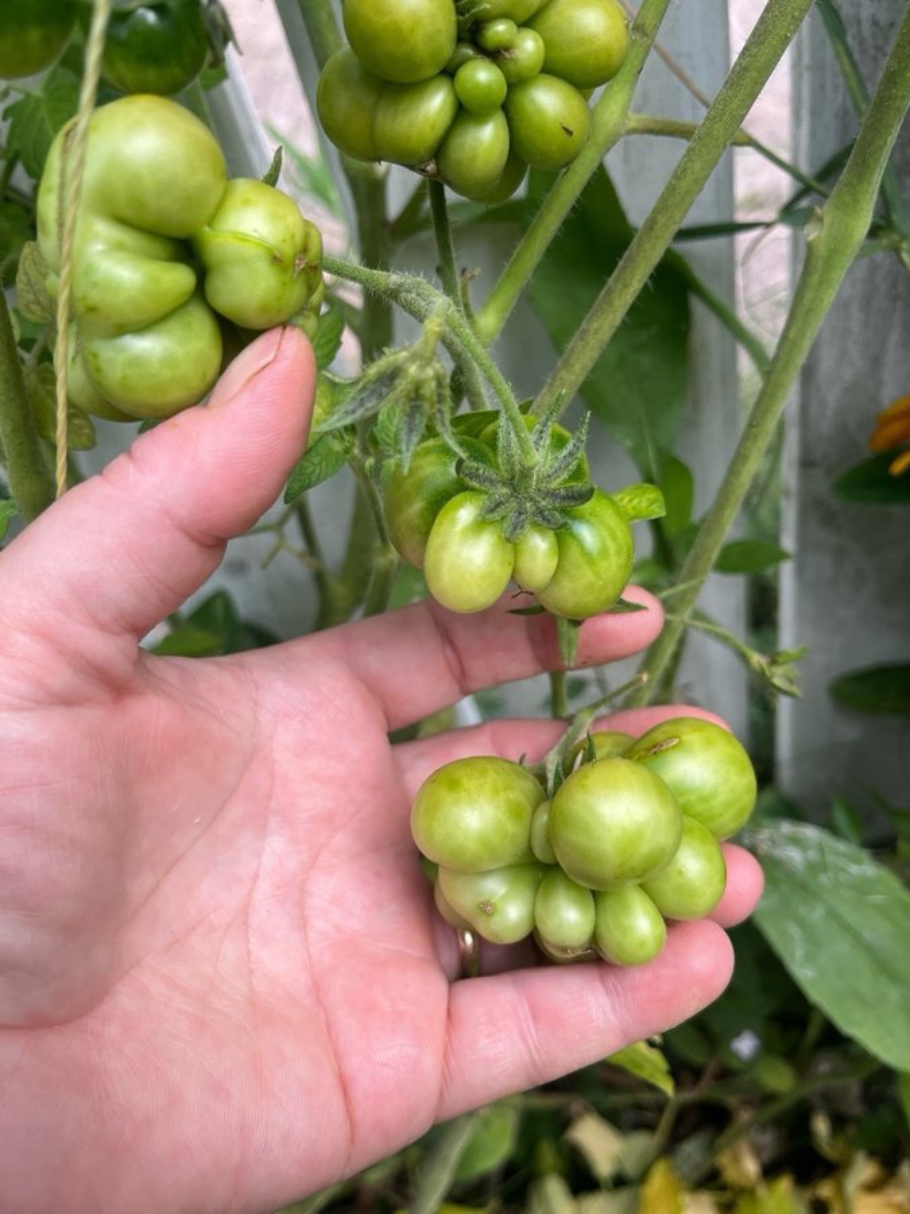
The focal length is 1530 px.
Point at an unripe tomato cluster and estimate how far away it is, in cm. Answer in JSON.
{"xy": [589, 841], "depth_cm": 22.5}
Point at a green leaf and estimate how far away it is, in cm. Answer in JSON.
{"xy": [639, 341], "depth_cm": 33.7}
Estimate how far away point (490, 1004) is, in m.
0.27
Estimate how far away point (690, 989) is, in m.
0.27
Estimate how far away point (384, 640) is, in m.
0.29
